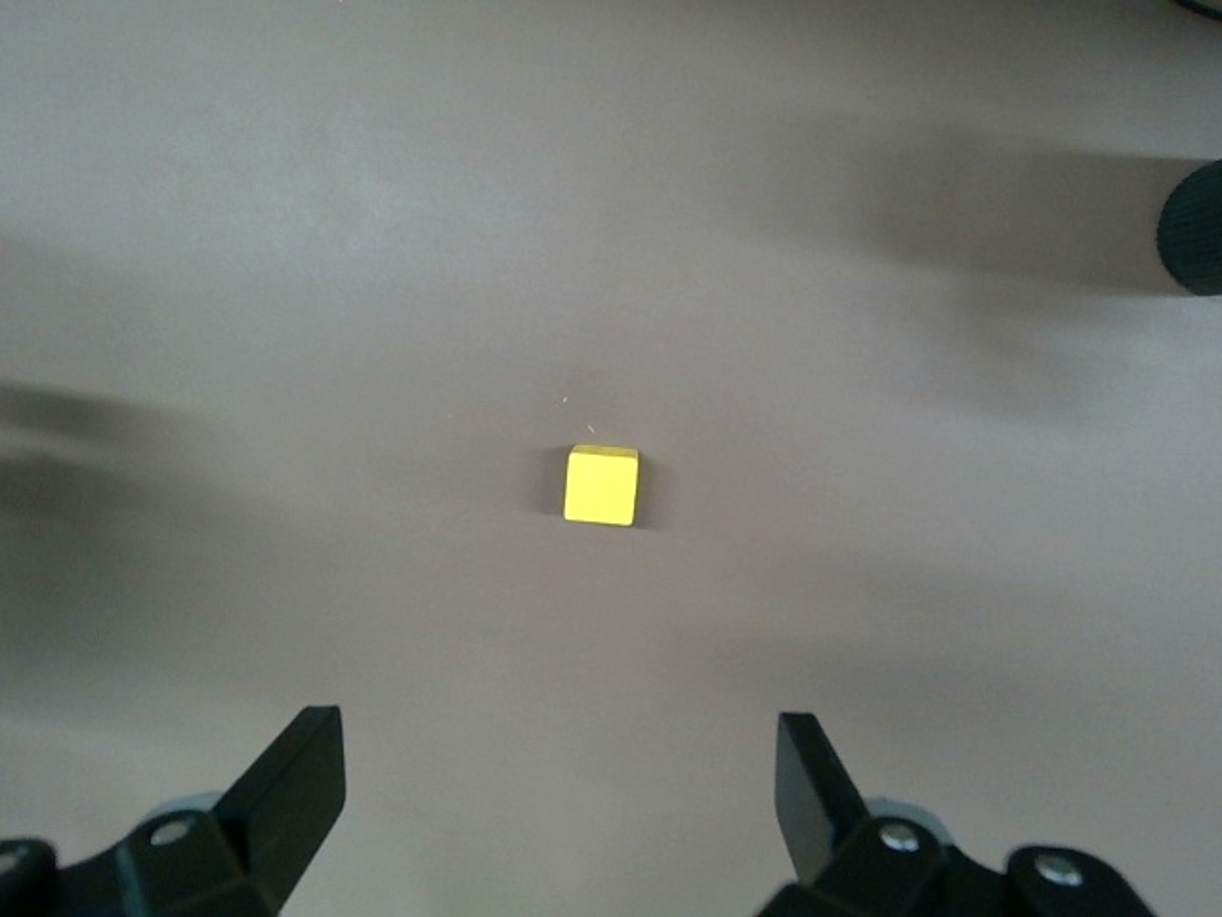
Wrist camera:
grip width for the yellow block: 0.049 m.
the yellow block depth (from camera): 0.529 m.
